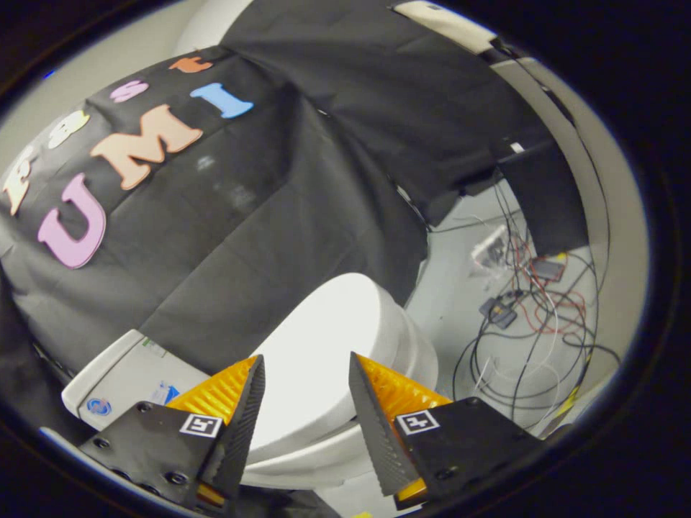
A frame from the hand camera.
Report the point-to-point distance between pixel (340, 217) and pixel (485, 275). In millimetres, please. Just the number.
549

Which is the far one, pixel (485, 275) or pixel (394, 226)?
pixel (394, 226)

How far into the scene is pixel (340, 217), counting from the camera, in millimetres? Just the number.
856

